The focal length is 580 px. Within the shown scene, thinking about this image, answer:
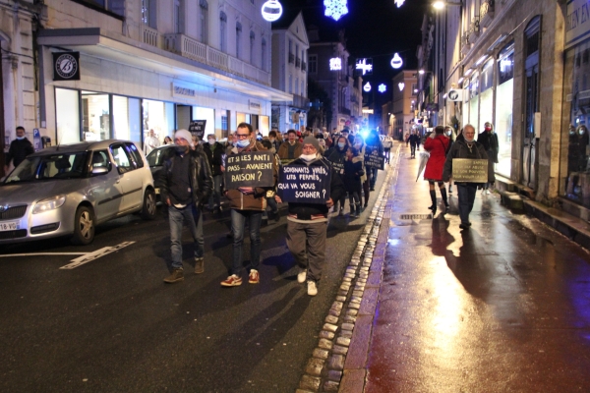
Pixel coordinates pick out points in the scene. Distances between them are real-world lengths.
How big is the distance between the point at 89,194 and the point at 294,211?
16.0 ft

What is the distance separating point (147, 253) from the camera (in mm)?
8711

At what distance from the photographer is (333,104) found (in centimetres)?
6912

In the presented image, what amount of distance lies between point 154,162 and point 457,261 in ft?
31.6

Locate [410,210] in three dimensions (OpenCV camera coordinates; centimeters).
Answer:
(267, 33, 1330)

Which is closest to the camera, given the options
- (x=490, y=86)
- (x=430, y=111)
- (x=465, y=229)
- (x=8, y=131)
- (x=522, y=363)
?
(x=522, y=363)

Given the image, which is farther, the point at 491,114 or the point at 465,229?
the point at 491,114

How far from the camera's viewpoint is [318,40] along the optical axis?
66750 millimetres

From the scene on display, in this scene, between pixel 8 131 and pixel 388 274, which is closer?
pixel 388 274

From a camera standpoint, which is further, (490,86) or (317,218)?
(490,86)

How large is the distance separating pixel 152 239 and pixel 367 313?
207 inches

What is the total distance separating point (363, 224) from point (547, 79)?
4867 millimetres

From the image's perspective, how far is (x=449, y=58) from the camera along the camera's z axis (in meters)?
34.9

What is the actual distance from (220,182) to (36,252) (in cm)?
542

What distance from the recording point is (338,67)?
4994 cm

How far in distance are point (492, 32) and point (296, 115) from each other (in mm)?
18906

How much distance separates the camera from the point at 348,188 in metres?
12.3

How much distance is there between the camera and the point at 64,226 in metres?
9.10

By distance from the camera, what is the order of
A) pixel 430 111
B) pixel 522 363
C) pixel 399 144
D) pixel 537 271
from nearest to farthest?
1. pixel 522 363
2. pixel 537 271
3. pixel 430 111
4. pixel 399 144

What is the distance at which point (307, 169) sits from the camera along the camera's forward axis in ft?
21.0

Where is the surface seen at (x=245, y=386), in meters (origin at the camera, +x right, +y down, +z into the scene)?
(-0.36, 1.37, 4.16)

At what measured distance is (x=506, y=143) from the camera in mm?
16938

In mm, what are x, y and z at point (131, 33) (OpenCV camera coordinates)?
(-5578, -5544, 19641)
